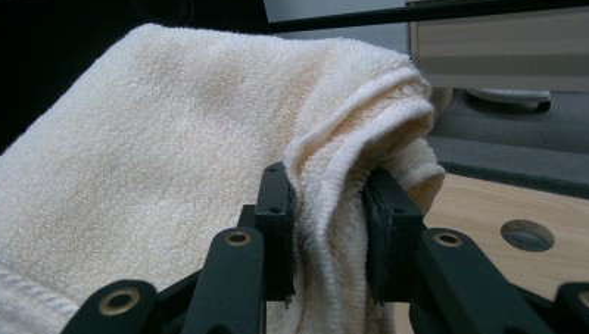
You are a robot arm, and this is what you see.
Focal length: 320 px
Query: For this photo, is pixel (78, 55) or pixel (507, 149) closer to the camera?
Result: The nearer one is pixel (78, 55).
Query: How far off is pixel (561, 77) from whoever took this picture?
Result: Looks like 1097mm.
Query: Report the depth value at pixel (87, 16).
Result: Its depth is about 1129mm.
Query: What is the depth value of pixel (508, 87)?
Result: Roughly 1210mm.
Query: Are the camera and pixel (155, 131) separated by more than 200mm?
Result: no
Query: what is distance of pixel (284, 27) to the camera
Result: 1278mm, roughly.
